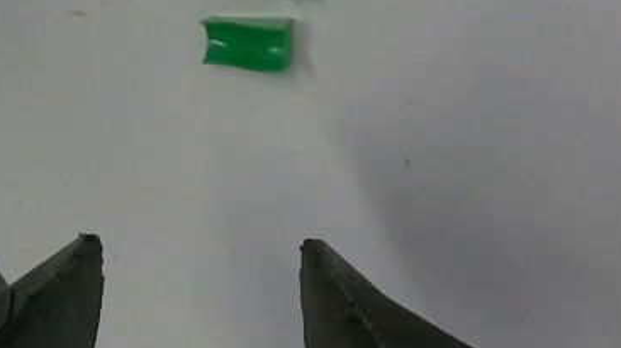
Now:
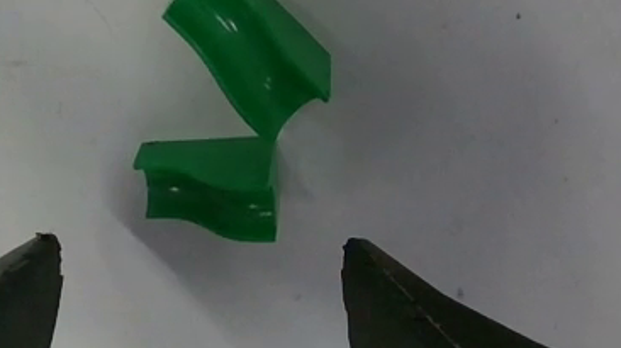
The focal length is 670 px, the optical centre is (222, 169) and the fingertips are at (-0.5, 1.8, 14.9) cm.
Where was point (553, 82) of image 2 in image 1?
out of view
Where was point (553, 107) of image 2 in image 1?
[465, 12]
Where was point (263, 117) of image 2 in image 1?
out of view
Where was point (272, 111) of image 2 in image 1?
out of view
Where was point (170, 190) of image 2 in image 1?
[220, 45]
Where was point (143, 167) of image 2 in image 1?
[205, 25]
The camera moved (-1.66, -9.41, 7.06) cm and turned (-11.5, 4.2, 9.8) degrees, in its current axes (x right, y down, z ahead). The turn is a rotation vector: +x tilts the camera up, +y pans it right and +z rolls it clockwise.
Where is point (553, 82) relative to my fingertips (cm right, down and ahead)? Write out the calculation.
Same point in image 1: out of view, so can't triangulate
Estimated depth ~ 13.3 cm
Right of the camera = (x - centre x) * depth / focal length = (553 - 222) * 13.3 / 670 = 6.6 cm
Down from the camera = (y - centre y) * depth / focal length = (82 - 169) * 13.3 / 670 = -1.7 cm
From the fingertips = (right, down, depth) - fingertips = (6.6, -1.7, 13.3) - (-0.5, 1.8, 14.9) = (7.1, -3.5, -1.6) cm
Between the fingers? no
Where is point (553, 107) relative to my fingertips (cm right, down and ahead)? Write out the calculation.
Same point in image 1: (465, 12)
Lens distortion: small
Corrected for the turn = (465, 12) rotated by (11.5, -4.2, -9.8) degrees = (384, -171)
Parallax in y = -171 - 107 = -278 px
Pixels from centre = -171 - 169 = -340 px
Depth = (focal length * move down - pixels from centre * move ahead) / parallax = (670 * (-9.41) - (-340) * 7.06) / (-278) = (-6304.7 - (-2400.4)) / (-278) = -3904.3 / (-278) = 14.0 cm
Right of the camera = (x - centre x) * depth / focal length = (553 - 222) * 14.0 / 670 = 6.9 cm
Down from the camera = (y - centre y) * depth / focal length = (107 - 169) * 14.0 / 670 = -1.3 cm
From the fingertips = (right, down, depth) - fingertips = (6.9, -1.3, 14.0) - (-0.5, 1.8, 14.9) = (7.4, -3.1, -0.9) cm
Between the fingers? no
